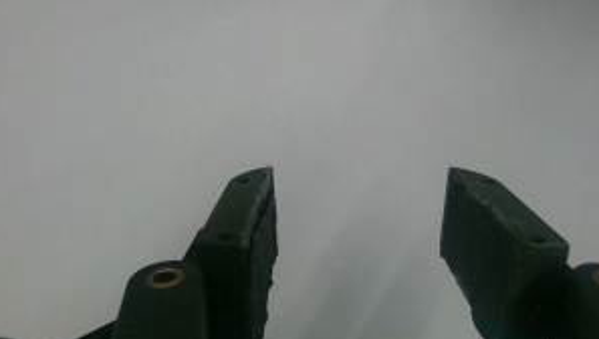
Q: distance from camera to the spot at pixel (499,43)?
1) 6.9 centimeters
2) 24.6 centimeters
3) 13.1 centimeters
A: 2) 24.6 centimeters
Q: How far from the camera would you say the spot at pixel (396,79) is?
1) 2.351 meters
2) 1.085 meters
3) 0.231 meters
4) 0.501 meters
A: 3) 0.231 meters
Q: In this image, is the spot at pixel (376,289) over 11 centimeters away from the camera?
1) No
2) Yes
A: 2) Yes
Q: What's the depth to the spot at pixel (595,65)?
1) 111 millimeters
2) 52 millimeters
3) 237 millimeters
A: 3) 237 millimeters
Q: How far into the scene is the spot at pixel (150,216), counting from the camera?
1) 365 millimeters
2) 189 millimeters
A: 2) 189 millimeters
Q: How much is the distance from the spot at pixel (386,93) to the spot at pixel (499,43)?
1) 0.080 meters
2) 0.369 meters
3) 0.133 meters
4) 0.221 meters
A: 1) 0.080 meters
